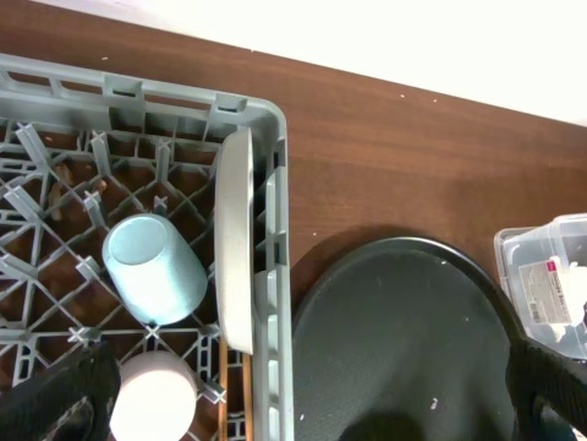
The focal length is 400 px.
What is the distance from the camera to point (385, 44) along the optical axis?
0.534 meters

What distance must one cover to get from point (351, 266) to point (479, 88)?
1.269 ft

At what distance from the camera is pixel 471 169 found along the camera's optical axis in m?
0.612

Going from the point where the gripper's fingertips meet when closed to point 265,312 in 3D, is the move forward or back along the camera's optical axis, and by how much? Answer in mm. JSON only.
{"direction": "forward", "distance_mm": 281}

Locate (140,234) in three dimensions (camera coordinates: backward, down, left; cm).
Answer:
(-31.6, 1.1, 11.9)

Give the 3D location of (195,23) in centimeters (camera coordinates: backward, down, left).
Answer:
(-49.6, -24.3, 12.1)

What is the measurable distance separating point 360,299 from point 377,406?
4.82 inches

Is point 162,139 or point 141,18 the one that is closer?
point 162,139

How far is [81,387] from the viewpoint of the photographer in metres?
0.083

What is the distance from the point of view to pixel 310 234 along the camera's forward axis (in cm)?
48.7

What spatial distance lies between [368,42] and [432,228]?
26.9 cm

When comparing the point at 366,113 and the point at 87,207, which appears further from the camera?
the point at 366,113

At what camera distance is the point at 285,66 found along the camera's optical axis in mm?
553

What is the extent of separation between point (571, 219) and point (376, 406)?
34.6cm

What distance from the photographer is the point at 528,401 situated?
0.275 feet

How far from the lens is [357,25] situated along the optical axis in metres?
0.499

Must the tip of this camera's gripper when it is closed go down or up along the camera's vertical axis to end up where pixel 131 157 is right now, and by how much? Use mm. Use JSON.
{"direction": "up", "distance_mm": 100}

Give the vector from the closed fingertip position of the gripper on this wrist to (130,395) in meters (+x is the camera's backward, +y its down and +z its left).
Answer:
(-0.190, 0.089, 0.119)

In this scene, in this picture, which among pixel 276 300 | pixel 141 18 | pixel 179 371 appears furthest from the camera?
pixel 141 18

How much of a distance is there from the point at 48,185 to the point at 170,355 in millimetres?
213

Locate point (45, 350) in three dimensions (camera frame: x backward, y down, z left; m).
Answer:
(-0.360, 0.115, 0.218)

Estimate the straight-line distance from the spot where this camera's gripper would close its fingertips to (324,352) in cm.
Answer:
37.3

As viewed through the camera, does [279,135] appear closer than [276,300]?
No

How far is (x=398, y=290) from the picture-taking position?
501mm

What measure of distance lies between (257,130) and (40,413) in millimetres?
374

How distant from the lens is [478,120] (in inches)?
25.65

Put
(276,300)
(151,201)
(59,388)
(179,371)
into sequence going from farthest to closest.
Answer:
(151,201), (276,300), (179,371), (59,388)
